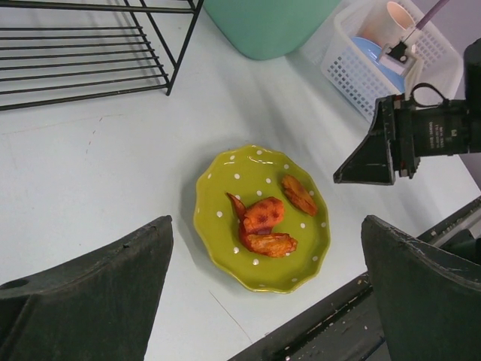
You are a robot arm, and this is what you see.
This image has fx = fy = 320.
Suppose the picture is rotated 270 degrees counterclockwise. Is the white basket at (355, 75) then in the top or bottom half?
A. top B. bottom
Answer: B.
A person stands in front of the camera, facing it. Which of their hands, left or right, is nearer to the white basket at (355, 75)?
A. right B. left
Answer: B.
